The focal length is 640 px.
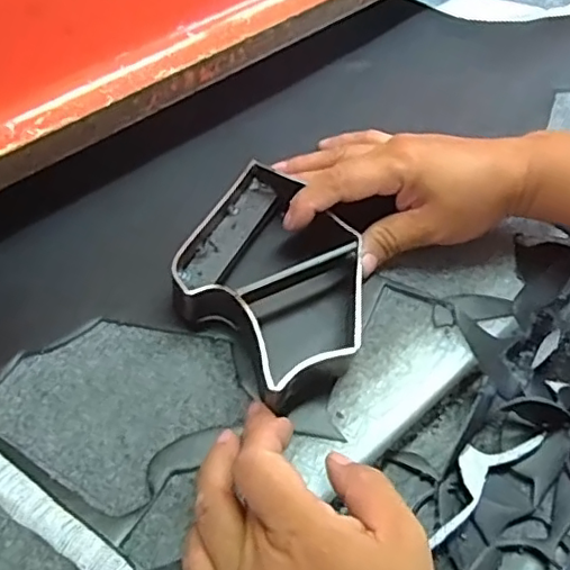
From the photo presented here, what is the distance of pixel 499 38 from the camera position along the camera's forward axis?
1.830ft

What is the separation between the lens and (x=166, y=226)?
1.387 ft

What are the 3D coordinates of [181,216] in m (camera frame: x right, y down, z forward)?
(-0.069, -0.046, 0.428)

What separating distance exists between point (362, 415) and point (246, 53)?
25.0 centimetres

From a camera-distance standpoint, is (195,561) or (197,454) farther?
(197,454)

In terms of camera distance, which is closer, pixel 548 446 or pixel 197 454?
pixel 197 454

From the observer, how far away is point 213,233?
388 mm

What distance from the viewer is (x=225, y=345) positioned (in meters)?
0.372

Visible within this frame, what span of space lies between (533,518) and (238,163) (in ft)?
0.953

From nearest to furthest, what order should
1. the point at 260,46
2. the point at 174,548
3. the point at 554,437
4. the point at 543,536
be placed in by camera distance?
the point at 174,548 < the point at 543,536 < the point at 554,437 < the point at 260,46

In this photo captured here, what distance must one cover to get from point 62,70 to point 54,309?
0.455 ft

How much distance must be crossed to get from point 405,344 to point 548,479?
0.111m

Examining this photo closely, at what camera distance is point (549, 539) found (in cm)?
34.9

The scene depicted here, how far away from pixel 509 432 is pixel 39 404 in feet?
0.894

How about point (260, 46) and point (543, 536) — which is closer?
point (543, 536)

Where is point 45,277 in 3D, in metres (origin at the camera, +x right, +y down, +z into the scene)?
(-0.144, -0.005, 0.386)

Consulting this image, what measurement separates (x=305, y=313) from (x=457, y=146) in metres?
0.135

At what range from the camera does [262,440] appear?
11.38 inches

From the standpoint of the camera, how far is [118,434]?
338mm

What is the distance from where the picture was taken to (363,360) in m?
0.373

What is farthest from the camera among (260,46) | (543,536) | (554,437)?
(260,46)

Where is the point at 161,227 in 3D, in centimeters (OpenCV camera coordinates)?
(-8.1, -3.8, 42.1)

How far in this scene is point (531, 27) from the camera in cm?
57.0
